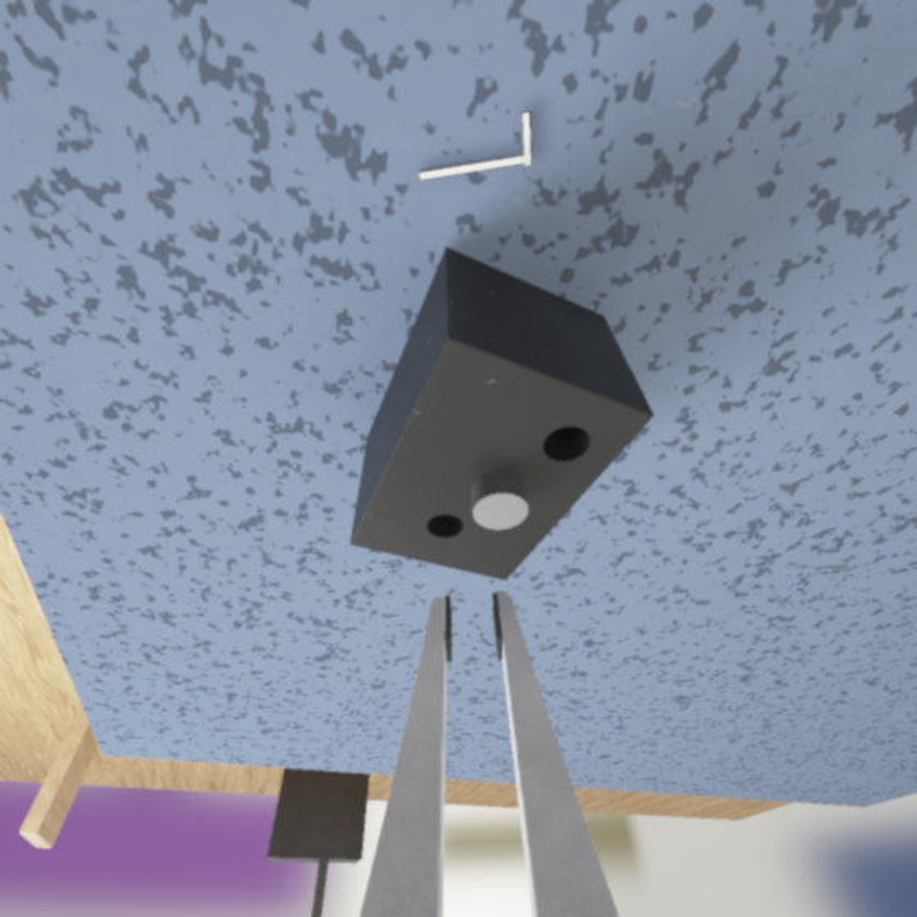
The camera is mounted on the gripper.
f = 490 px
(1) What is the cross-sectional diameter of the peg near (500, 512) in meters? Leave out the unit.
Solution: 0.018
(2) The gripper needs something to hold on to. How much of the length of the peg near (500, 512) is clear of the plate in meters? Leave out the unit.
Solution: 0.010
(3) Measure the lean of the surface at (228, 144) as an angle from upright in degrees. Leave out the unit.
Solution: 90
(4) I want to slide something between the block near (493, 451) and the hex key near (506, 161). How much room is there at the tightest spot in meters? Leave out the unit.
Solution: 0.022
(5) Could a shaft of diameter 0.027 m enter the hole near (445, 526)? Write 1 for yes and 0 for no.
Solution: 0
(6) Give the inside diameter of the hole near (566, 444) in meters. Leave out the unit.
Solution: 0.015
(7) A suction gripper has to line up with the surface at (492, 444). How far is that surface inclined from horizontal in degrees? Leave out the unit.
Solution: 0
